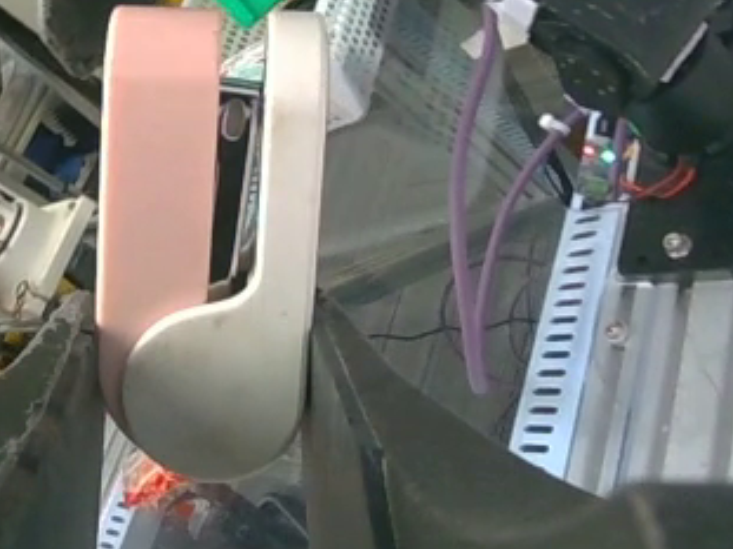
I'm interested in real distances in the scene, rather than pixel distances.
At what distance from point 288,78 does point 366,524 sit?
6.0 cm

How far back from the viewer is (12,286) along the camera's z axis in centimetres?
97.9

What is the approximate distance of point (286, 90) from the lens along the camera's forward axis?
0.119m

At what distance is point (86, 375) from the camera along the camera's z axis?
0.108 meters

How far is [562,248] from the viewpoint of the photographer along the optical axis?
0.574m

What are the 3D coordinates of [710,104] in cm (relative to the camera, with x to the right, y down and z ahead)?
(17.5, -8.9, 50.0)

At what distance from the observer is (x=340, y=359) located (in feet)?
0.369

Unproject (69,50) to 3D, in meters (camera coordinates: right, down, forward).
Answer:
(-0.052, -0.040, 0.155)

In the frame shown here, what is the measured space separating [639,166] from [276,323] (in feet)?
1.523

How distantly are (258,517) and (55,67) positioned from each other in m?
2.107

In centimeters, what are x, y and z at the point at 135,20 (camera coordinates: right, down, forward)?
(-3.1, -3.5, 12.1)

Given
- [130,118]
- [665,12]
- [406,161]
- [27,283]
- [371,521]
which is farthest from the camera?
[27,283]

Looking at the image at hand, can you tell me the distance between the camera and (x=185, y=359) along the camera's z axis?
0.411 feet

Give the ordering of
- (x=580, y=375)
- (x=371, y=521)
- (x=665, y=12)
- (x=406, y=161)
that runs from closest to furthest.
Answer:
(x=371, y=521) → (x=665, y=12) → (x=580, y=375) → (x=406, y=161)

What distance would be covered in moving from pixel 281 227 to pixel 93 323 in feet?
0.095

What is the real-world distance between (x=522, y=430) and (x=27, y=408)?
459 mm

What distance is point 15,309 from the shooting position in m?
0.987

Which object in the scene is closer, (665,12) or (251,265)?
(251,265)

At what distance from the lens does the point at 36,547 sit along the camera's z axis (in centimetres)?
7.9

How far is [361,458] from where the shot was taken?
0.087 m

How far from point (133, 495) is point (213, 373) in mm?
657

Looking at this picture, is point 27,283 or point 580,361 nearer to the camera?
point 580,361

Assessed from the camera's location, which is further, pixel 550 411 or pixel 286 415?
pixel 550 411
